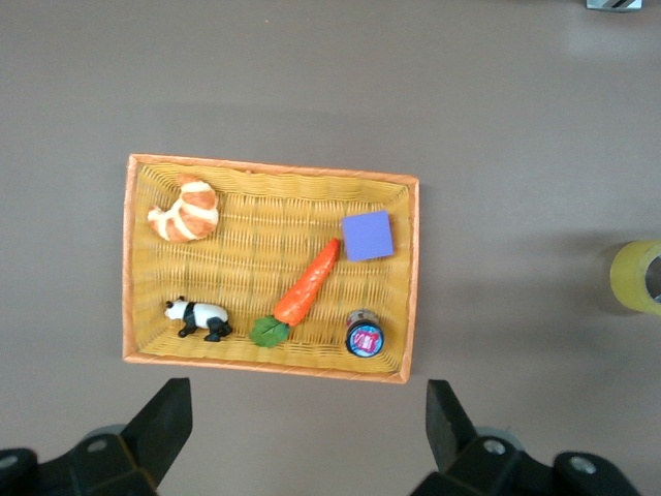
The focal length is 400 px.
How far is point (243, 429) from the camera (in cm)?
61.3
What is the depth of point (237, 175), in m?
0.552
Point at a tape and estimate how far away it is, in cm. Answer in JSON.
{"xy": [638, 278], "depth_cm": 55.9}
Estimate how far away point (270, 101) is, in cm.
59.6
